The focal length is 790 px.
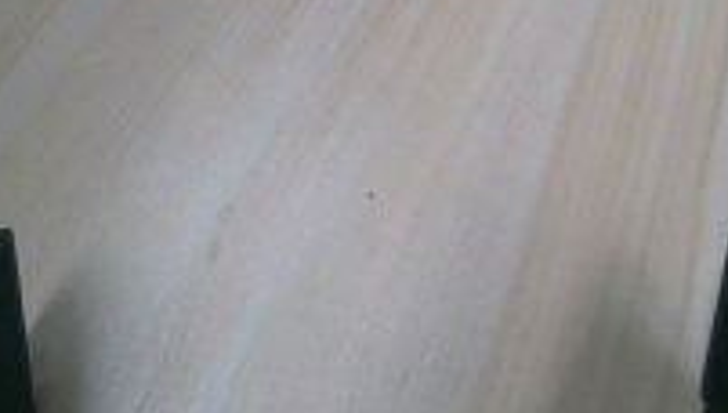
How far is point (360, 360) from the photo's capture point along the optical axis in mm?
102

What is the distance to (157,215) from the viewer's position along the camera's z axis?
0.110m

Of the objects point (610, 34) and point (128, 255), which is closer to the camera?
point (128, 255)

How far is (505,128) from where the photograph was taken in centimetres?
12.2

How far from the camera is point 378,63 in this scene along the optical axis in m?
0.126

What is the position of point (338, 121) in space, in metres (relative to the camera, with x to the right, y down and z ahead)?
(-0.004, -0.013, 0.120)

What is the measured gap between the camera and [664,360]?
0.106 m

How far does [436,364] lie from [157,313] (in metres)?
0.037

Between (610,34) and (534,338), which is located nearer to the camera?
(534,338)

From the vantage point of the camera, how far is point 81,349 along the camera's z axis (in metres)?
0.099

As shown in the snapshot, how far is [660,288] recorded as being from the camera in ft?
0.365

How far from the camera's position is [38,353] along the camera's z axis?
99mm

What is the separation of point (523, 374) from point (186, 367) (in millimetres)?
43

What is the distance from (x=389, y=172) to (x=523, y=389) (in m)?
0.036

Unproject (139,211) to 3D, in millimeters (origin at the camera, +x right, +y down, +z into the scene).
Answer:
(-32, 1, 110)

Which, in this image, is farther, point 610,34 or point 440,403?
point 610,34

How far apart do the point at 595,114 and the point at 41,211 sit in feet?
0.276

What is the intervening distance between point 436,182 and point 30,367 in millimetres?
61

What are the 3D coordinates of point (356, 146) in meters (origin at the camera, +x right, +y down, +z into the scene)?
(-0.001, -0.009, 0.118)

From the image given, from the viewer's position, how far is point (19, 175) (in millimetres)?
111
